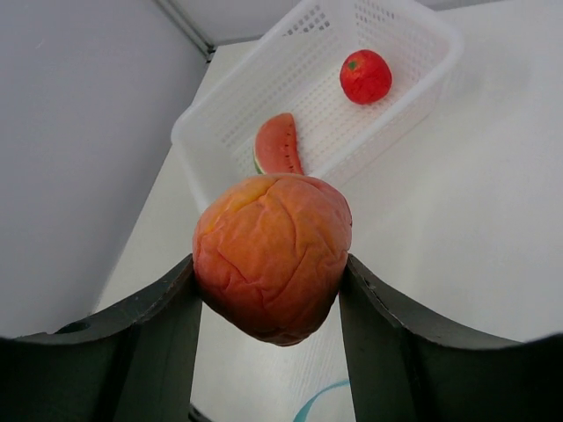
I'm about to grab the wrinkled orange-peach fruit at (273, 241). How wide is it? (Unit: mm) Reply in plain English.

The width of the wrinkled orange-peach fruit at (273, 241) is 53 millimeters.

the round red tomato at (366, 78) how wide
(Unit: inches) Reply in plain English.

Width-wise, the round red tomato at (366, 78) comes in at 2.5 inches.

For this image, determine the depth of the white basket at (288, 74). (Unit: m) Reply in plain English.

Along the camera's viewing axis, the white basket at (288, 74) is 0.542 meters out.

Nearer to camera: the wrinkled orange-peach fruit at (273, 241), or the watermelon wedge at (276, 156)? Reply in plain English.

Between the watermelon wedge at (276, 156) and the wrinkled orange-peach fruit at (273, 241), the nearer to the camera turns out to be the wrinkled orange-peach fruit.

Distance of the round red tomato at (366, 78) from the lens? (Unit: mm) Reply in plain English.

The range from the camera to the round red tomato at (366, 78) is 442 millimeters.

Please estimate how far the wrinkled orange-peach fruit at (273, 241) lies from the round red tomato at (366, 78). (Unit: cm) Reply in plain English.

Going straight from the wrinkled orange-peach fruit at (273, 241) to the round red tomato at (366, 78) covers 39.5 centimeters.

